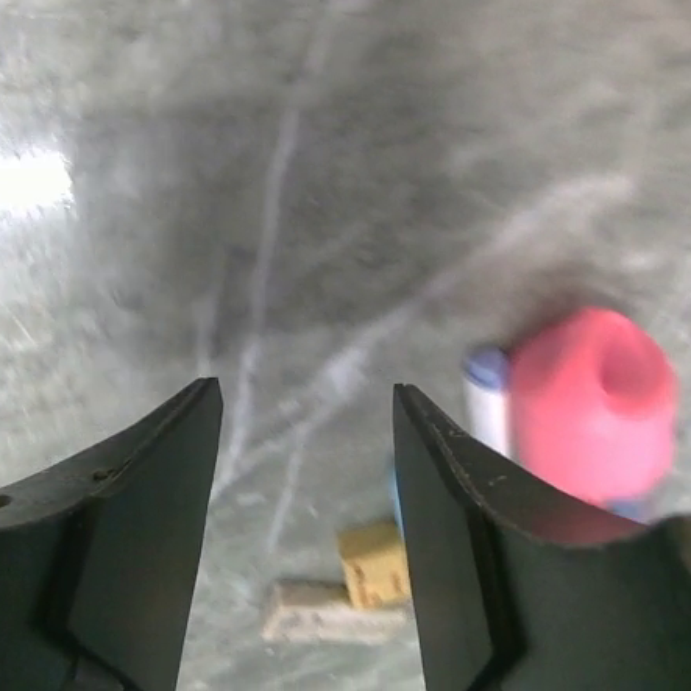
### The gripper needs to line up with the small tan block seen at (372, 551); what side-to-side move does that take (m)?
0.020 meters right.

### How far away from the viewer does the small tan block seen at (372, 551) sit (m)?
0.207 meters.

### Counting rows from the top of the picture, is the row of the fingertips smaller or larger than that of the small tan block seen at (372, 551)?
Smaller.

